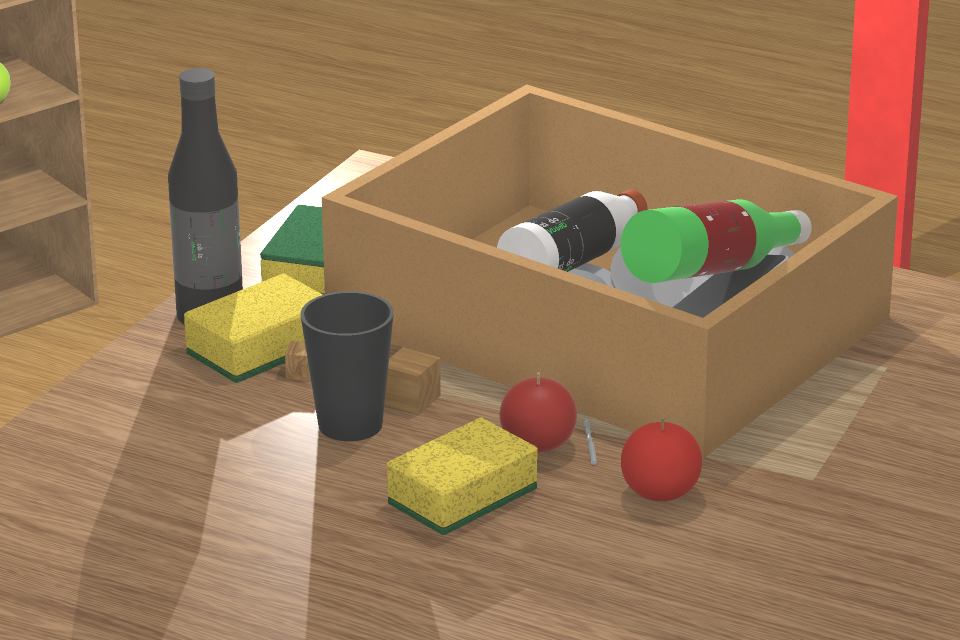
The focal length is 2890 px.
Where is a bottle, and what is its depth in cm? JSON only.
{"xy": [203, 201], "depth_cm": 249.1}
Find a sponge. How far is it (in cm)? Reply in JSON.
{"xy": [462, 475], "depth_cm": 225.9}
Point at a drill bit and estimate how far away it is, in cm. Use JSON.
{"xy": [590, 443], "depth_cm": 236.6}
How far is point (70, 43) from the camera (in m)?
3.96
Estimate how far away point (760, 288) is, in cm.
235.7
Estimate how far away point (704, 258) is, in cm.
237.6
